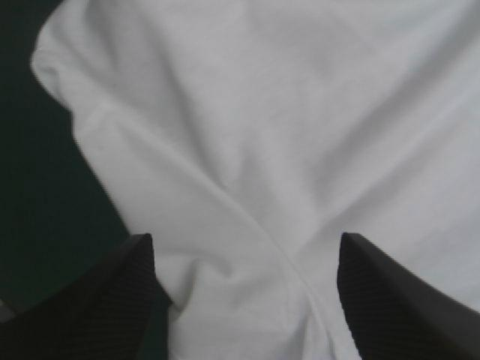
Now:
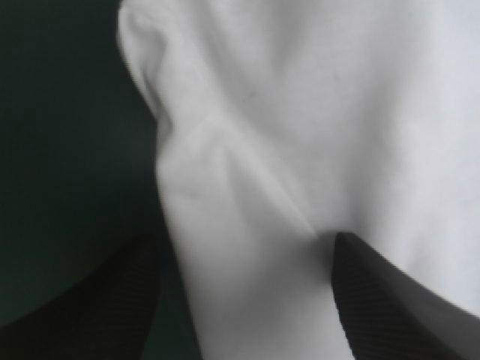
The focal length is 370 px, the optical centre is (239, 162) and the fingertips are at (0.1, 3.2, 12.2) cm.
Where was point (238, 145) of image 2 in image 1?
[119, 115]
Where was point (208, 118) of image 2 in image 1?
[99, 106]
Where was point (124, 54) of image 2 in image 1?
[39, 81]
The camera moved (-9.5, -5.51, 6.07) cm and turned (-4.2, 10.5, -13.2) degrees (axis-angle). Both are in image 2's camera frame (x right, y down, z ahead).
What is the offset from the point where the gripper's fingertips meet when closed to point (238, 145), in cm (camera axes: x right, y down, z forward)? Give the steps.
Same point in image 1: (119, 115)
Lens distortion: small
With the camera's turn undone = (119, 115) rotated by (4.2, -10.5, 13.2) degrees = (55, 45)
Shift in x = 55 - 238 = -183 px
Pixels from centre = 55 - 239 = -184 px
Depth = (focal length * move right - pixels from centre * move ahead) / shift = (370 * (-9.5) - (-184) * 6.07) / (-183) = (-3515 - (-1116.88)) / (-183) = -2398.12 / (-183) = 13.1 cm
Right of the camera = (x - centre x) * depth / focal length = (238 - 239) * 13.1 / 370 = 0.0 cm
Down from the camera = (y - centre y) * depth / focal length = (145 - 162) * 13.1 / 370 = -0.6 cm
From the fingertips = (right, down, depth) - fingertips = (0.0, -0.6, 13.1) - (0.1, 3.2, 12.2) = (-0.1, -3.8, 0.9) cm
Between the fingers? no
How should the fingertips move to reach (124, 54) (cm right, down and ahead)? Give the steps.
Same point in image 1: (39, 81)
Lens distortion: small
With the camera's turn undone = (39, 81) rotated by (4.2, -10.5, 13.2) degrees = (-33, -19)
Shift in x = -33 - 124 = -157 px
Pixels from centre = -33 - 239 = -272 px
Depth = (focal length * move right - pixels from centre * move ahead) / shift = (370 * (-9.5) - (-272) * 6.07) / (-157) = (-3515 - (-1651.04)) / (-157) = -1863.96 / (-157) = 11.9 cm
Right of the camera = (x - centre x) * depth / focal length = (124 - 239) * 11.9 / 370 = -3.7 cm
Down from the camera = (y - centre y) * depth / focal length = (54 - 162) * 11.9 / 370 = -3.5 cm
From the fingertips = (right, down, depth) - fingertips = (-3.7, -3.5, 11.9) - (0.1, 3.2, 12.2) = (-3.8, -6.7, -0.3) cm
Between the fingers? no
